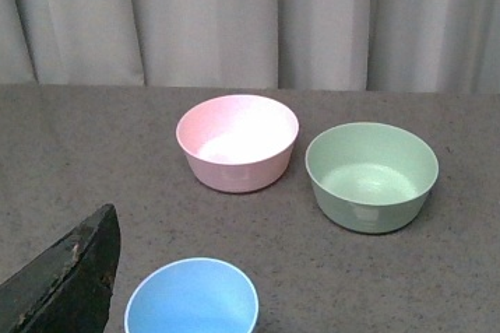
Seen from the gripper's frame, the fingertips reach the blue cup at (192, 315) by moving seven centimetres left, twenty-four centimetres down and seventeen centimetres forward.
